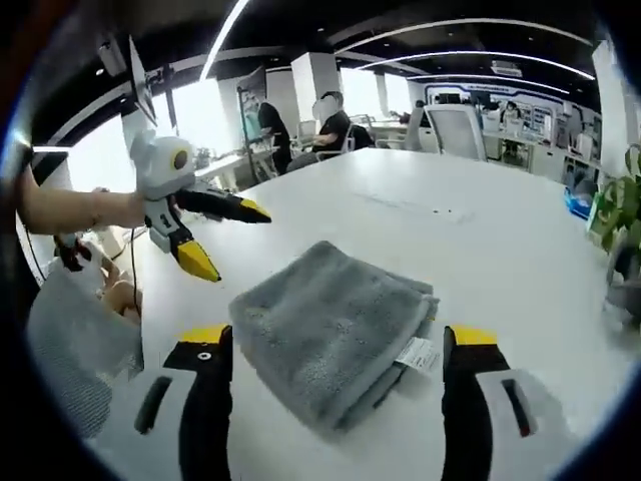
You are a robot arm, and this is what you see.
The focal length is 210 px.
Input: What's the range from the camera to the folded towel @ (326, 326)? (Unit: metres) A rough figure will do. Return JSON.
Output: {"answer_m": 0.19}
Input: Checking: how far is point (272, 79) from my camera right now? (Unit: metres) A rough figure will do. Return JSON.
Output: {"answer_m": 3.90}
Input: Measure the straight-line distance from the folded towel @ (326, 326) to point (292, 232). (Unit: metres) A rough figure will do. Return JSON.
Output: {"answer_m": 0.26}
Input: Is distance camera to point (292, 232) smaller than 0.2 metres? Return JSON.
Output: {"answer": false}
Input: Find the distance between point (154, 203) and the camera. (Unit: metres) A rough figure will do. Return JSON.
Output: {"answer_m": 0.17}
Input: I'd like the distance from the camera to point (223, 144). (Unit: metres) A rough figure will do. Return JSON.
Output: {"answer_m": 3.84}
